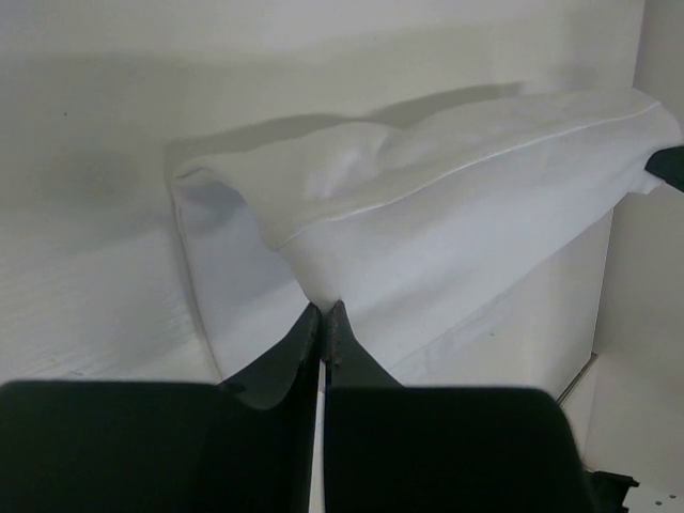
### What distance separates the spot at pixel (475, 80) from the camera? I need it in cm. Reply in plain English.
From where the picture was taken, the spot at pixel (475, 80) is about 32.5 centimetres away.

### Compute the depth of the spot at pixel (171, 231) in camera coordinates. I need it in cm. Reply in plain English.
The spot at pixel (171, 231) appears at a camera distance of 19.5 centimetres.

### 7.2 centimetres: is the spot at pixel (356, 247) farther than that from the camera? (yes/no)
Yes

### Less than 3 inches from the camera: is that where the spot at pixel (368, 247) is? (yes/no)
No

